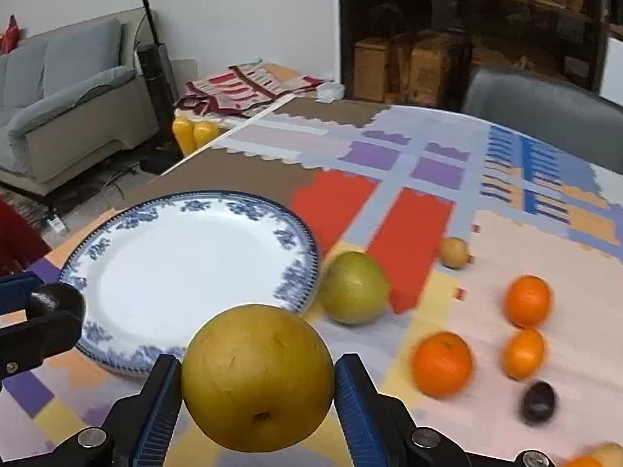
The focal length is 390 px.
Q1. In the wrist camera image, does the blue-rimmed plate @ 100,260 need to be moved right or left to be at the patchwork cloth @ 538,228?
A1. Right.

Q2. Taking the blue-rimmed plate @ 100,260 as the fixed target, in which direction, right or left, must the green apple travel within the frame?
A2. Left.

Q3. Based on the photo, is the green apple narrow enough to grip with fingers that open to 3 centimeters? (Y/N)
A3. N.

